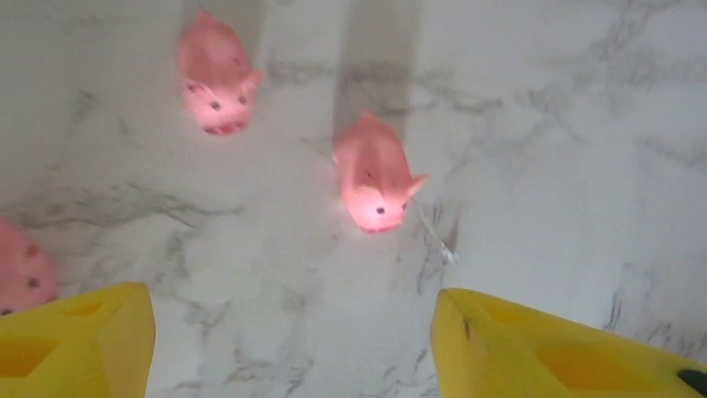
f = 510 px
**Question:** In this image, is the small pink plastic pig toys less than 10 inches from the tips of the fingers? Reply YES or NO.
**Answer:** YES

